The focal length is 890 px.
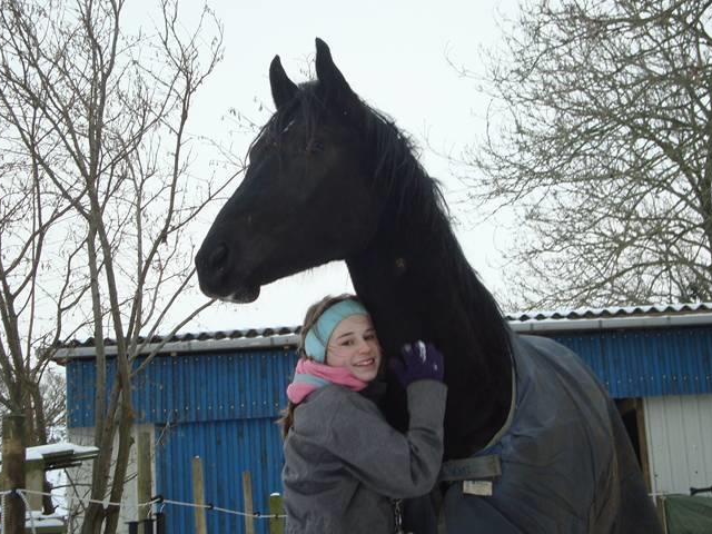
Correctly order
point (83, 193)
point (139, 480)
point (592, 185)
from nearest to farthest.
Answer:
point (139, 480), point (83, 193), point (592, 185)

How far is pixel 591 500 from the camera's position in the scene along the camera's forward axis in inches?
91.9

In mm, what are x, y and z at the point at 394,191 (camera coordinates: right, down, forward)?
(100, -196, 2331)

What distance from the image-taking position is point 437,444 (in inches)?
84.6

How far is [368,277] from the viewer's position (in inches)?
92.3

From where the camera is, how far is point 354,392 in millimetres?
2303

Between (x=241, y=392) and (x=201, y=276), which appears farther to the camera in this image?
(x=241, y=392)

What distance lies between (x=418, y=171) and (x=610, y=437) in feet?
3.18

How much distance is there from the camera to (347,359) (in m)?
2.35

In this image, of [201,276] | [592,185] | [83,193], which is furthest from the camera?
[592,185]

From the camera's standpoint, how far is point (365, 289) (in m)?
2.36

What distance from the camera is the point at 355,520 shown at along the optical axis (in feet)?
7.39

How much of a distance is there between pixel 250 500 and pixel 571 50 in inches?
197

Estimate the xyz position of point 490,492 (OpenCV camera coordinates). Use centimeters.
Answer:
(32, 54, 215)

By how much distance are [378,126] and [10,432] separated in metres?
2.67

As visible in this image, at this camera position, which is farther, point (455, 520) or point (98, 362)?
point (98, 362)

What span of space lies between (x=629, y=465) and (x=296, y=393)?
1122 mm

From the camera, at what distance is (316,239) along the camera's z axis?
2258mm

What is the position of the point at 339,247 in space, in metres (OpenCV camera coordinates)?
(-0.04, -0.05, 2.29)

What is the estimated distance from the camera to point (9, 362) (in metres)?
7.85

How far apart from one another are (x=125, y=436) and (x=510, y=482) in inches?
232

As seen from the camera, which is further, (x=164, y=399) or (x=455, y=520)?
(x=164, y=399)

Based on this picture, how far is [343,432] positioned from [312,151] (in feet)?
2.35
